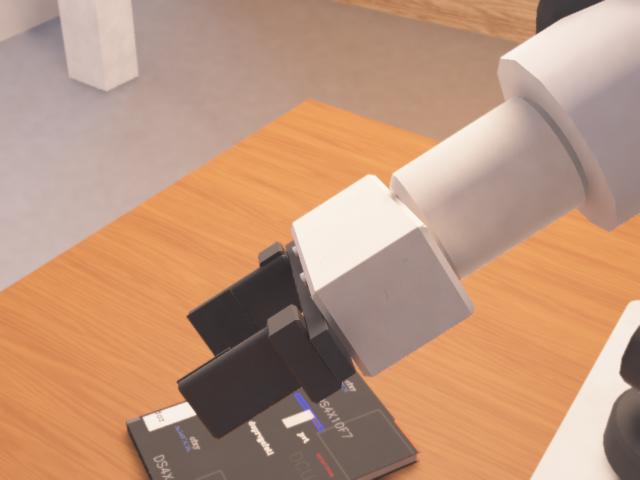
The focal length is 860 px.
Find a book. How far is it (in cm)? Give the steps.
Pixel: (279, 441)
Opposite edges: (142, 463), (395, 420)
Apparent size = sqrt((395 - 142)^2 + (463 - 420)^2) = 257 px
True size ≈ 20.6 cm
Distance from the camera = focal length * true size / apparent size = 860 * 20.6 / 257 = 68.9 cm
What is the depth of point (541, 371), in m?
0.784
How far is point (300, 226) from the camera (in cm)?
31.6
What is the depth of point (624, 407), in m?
0.701
